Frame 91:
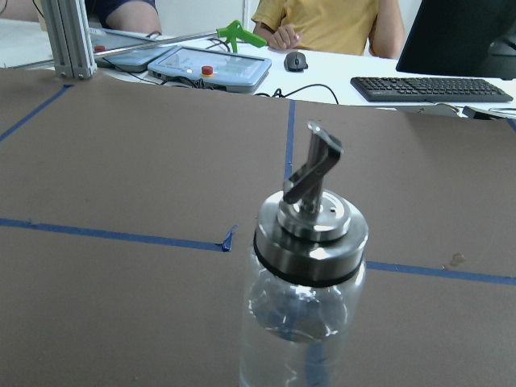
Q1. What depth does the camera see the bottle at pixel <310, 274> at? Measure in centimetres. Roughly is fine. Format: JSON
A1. {"result_cm": 16}

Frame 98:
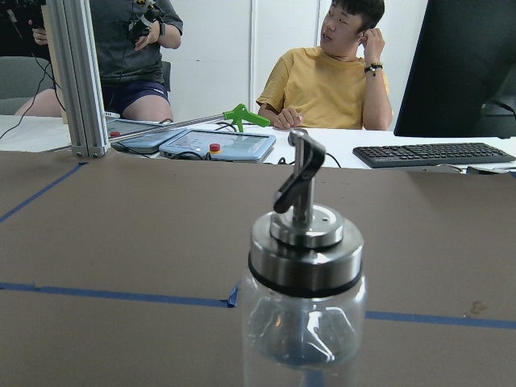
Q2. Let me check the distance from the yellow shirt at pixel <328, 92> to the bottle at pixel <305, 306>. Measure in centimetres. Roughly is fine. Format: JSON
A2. {"result_cm": 145}

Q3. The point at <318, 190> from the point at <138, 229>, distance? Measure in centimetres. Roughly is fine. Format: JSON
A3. {"result_cm": 29}

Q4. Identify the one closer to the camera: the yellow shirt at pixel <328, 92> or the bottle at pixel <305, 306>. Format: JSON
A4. {"result": "bottle"}

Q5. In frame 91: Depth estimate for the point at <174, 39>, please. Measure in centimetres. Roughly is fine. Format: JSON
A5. {"result_cm": 106}

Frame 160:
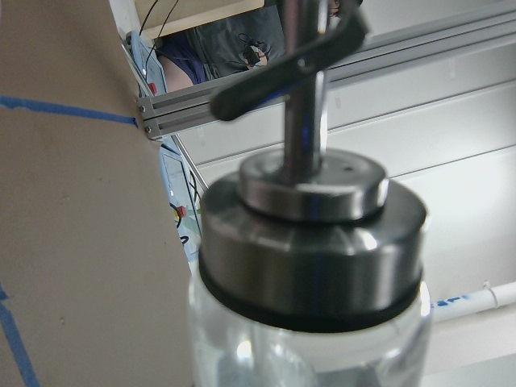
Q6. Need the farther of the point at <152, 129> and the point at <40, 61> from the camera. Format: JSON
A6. {"result": "point at <152, 129>"}

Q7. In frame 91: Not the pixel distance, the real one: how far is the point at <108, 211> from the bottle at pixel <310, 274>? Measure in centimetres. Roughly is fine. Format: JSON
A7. {"result_cm": 32}

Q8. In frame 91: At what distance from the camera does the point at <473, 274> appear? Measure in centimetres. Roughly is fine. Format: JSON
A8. {"result_cm": 38}

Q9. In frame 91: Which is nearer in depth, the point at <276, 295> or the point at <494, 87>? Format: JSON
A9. {"result": "point at <276, 295>"}

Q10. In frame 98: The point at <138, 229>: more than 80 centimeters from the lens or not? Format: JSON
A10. {"result": false}

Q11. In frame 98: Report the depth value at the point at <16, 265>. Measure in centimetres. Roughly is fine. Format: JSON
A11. {"result_cm": 41}

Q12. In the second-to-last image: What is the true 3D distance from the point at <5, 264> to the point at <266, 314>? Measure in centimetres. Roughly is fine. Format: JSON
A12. {"result_cm": 38}

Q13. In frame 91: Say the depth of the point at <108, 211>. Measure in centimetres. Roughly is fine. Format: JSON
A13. {"result_cm": 41}

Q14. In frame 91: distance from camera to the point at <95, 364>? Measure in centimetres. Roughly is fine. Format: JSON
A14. {"result_cm": 27}

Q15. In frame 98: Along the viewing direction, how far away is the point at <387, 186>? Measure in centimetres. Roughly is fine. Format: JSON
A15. {"result_cm": 64}

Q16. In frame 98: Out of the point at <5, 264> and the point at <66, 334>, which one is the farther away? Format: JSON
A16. {"result": "point at <5, 264>"}

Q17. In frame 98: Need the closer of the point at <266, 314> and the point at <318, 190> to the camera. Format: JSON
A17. {"result": "point at <266, 314>"}

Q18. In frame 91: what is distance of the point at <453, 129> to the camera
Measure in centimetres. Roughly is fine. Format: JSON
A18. {"result_cm": 65}

